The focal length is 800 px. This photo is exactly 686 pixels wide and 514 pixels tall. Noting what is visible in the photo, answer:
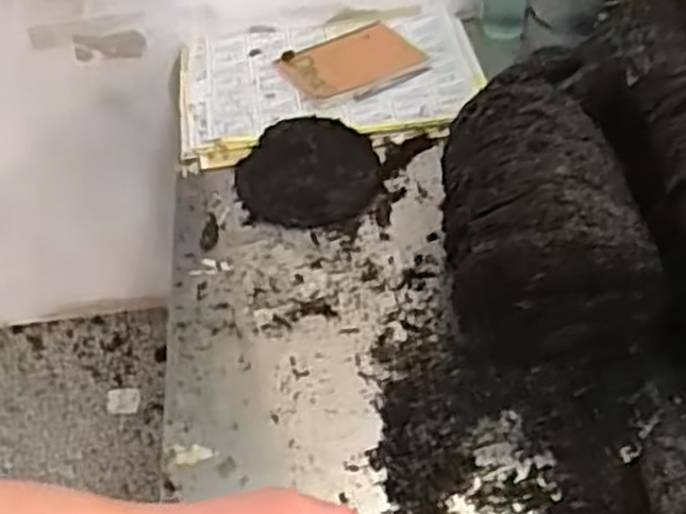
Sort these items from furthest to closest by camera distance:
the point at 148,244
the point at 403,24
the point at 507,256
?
1. the point at 148,244
2. the point at 403,24
3. the point at 507,256

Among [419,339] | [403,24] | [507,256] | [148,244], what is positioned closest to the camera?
[507,256]

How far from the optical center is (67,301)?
5.672 ft

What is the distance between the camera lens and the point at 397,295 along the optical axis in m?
0.953

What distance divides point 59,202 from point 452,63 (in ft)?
2.673

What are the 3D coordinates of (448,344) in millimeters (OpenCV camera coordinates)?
(119, 99, 896)

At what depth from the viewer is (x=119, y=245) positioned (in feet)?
5.433

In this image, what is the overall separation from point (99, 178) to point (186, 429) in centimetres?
83.6

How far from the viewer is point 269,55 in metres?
1.309

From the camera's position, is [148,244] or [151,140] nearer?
[151,140]

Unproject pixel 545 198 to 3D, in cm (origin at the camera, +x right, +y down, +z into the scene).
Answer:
(19.1, -5.6, 75.0)

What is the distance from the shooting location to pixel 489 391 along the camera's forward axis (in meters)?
0.845

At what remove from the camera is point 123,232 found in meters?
1.635

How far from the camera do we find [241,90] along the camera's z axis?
1.235m

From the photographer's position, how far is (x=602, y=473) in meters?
0.767

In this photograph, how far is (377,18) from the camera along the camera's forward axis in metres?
1.338

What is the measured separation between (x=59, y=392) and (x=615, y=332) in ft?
3.947

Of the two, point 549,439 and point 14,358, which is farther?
point 14,358

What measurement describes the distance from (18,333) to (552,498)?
4.375 feet

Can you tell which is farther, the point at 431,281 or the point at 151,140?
the point at 151,140

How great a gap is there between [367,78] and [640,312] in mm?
618

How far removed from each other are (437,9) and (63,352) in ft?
3.398

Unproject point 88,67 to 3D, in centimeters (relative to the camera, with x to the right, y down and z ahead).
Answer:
(-42.3, -31.6, 135.5)
